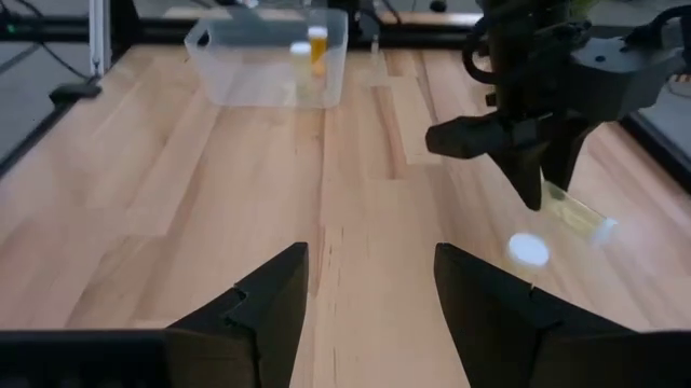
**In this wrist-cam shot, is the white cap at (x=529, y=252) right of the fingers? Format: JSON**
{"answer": true}

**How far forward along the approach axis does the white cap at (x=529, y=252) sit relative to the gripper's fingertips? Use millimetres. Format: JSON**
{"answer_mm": 112}

